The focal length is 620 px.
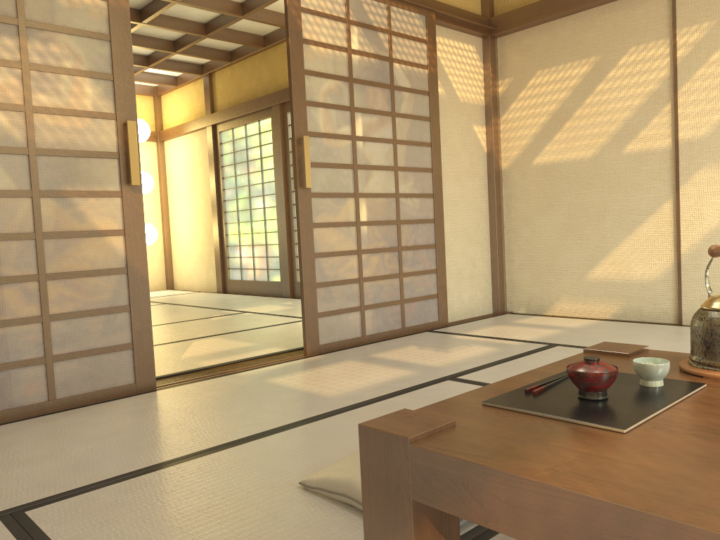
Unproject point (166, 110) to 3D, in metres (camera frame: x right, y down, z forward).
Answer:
(-2.84, -2.36, 9.19)

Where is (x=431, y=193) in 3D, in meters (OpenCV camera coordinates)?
(0.51, -0.55, 4.46)

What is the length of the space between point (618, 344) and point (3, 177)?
245 cm

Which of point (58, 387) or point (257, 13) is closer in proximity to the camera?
point (58, 387)

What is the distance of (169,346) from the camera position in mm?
4241

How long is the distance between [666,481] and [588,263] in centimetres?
397

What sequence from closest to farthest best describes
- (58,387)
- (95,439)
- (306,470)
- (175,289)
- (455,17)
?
(306,470) < (95,439) < (58,387) < (455,17) < (175,289)

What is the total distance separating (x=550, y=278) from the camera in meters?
4.86

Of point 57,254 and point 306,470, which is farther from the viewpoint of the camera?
point 57,254

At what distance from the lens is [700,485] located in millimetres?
854

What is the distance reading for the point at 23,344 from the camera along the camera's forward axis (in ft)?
8.72

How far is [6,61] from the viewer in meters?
2.60

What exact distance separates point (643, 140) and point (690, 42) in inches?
25.9

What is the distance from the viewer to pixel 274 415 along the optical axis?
249 centimetres

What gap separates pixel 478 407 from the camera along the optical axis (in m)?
1.28

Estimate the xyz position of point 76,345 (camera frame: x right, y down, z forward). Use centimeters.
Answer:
(-127, 34, 281)

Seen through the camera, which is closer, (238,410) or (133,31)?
(238,410)

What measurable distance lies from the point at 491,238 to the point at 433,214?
0.85 meters

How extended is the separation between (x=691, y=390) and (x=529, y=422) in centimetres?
40

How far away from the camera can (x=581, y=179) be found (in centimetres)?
461

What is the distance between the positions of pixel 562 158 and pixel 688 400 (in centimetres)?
373

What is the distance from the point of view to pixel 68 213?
2.78 m

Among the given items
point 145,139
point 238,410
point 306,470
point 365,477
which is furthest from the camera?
point 145,139
